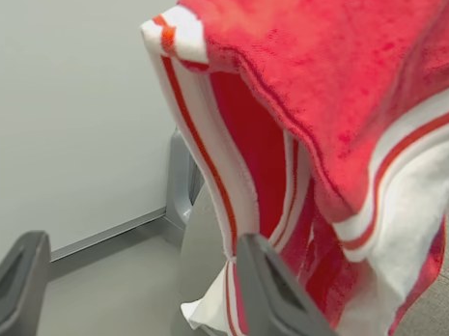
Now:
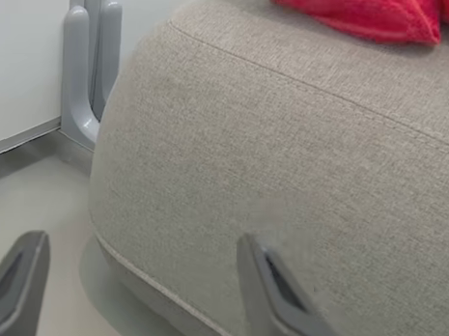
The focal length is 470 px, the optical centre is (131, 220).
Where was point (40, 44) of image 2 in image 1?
[151, 156]
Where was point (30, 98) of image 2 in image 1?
[142, 194]
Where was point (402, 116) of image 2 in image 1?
hidden
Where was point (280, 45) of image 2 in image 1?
hidden
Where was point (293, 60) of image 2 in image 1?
hidden
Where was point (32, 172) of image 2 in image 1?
[141, 249]
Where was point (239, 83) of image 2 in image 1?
hidden
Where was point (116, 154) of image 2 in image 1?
[195, 247]
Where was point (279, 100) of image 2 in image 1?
hidden
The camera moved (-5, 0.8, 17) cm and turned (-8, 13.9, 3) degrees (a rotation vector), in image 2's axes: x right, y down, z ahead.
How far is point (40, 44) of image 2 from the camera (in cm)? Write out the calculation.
Match in image 1: (151, 156)
Lens distortion: small
Corrected for the turn = (151, 156) rotated by (8, -13.9, -3) degrees = (29, 87)
Disparity in y = 87 - 44 = 43 px
Pixels from centre = 87 - 220 = -133 px
Depth = (focal length * move down - pixels from centre * move ahead) / disparity = (470 * 0.8 - (-133) * 17) / 43 = (376 - (-2261)) / 43 = 2637 / 43 = 61.3 cm
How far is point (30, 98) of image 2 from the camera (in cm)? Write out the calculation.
Match in image 1: (142, 194)
Lens distortion: small
Corrected for the turn = (142, 194) rotated by (8, -13.9, -3) degrees = (22, 128)
Disparity in y = 128 - 98 = 30 px
Pixels from centre = 128 - 220 = -92 px
Depth = (focal length * move down - pixels from centre * move ahead) / disparity = (470 * 0.8 - (-92) * 17) / 30 = (376 - (-1564)) / 30 = 1940 / 30 = 64.7 cm
